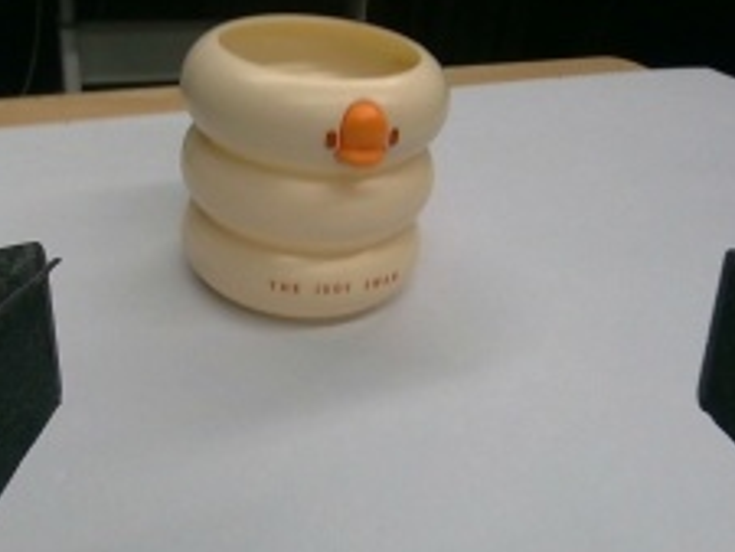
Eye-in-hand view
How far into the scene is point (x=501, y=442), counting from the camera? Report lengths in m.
From where the picture was taken, point (x=501, y=442) is about 0.244 m away.
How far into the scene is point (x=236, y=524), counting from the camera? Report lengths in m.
From where the picture was taken, point (x=236, y=524) is about 0.199 m away.
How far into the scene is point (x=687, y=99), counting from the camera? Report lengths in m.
From where the picture was taken, point (x=687, y=99) is about 0.612 m away.
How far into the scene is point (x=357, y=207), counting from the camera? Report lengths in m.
From where the picture was taken, point (x=357, y=207) is about 0.251 m away.
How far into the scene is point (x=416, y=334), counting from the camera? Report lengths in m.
From where the picture was taken, point (x=416, y=334) is about 0.286 m away.
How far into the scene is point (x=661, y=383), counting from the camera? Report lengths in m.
From where the picture was taken, point (x=661, y=383) is about 0.284 m away.
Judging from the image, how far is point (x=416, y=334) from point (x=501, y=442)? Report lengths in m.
Measured in 3D, the distance from point (x=416, y=334) to point (x=501, y=442) is 0.059 m.
